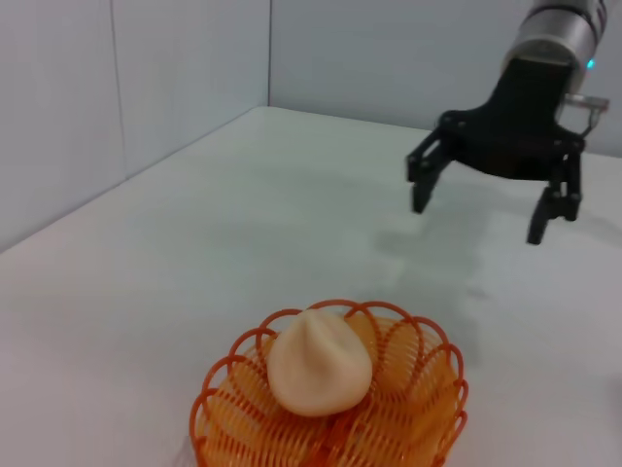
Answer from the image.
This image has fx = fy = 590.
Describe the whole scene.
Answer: An orange woven-look basket with a looped rim sits on a plain white surface, holding a pale, rounded object with a pointed top. Above it to the right, a black two-fingered gripper hangs from a robot arm. Plain pale walls or panels stand behind the surface.
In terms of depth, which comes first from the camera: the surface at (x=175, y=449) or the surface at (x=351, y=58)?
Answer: the surface at (x=175, y=449)
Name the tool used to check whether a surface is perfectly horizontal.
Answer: A spirit level.
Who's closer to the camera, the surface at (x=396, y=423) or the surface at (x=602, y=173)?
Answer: the surface at (x=396, y=423)
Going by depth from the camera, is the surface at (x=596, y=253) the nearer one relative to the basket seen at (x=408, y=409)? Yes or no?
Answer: no
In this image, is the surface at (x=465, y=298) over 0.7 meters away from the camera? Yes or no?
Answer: no
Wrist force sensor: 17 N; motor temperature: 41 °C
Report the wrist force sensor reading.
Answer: The wrist force sensor reads 17 N.
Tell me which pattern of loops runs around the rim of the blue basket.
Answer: The basket is orange, not blue; its loops overlap.
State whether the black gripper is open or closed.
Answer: The gripper is open, with a wide gap between its two fingers.
